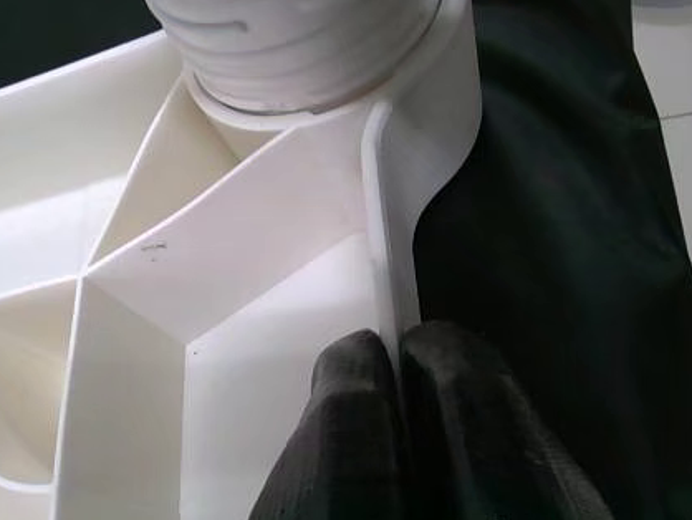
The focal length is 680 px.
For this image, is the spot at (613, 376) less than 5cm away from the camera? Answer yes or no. No.
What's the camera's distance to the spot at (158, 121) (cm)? That's 13.8cm.
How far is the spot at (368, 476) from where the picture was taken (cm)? Roughly 6.1cm.
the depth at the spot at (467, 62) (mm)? Estimated at 127mm.
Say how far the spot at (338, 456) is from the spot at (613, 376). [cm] Roughly 6.4cm.
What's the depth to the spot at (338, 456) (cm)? Maybe 6.3cm.
